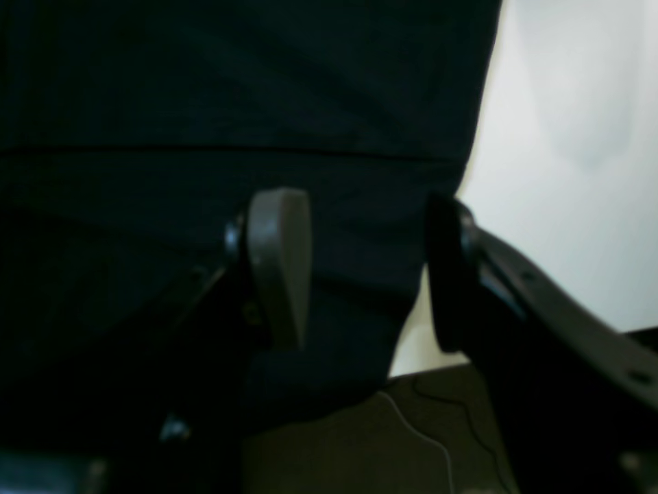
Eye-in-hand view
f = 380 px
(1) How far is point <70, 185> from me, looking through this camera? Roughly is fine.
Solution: approx. 171 mm
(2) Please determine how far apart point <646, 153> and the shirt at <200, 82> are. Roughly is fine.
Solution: approx. 246 mm
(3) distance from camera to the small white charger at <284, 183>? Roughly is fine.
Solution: not found
